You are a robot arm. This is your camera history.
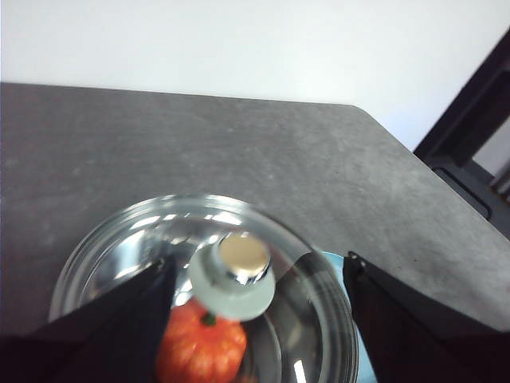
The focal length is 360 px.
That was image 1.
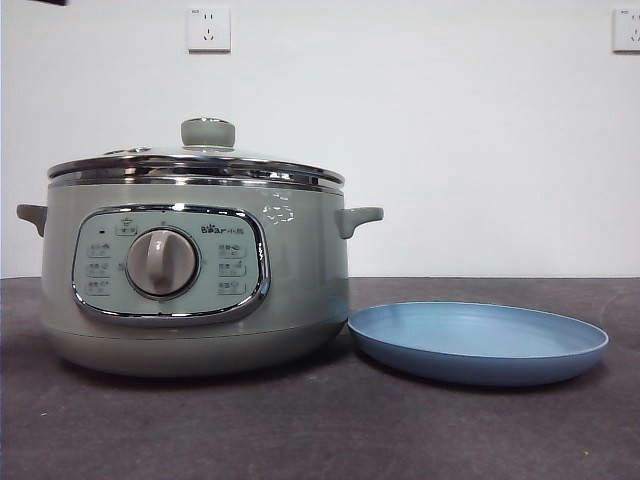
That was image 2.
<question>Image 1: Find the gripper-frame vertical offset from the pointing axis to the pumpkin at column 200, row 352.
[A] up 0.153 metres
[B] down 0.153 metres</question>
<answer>[B]</answer>
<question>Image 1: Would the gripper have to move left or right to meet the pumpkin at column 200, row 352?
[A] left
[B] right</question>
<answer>[A]</answer>
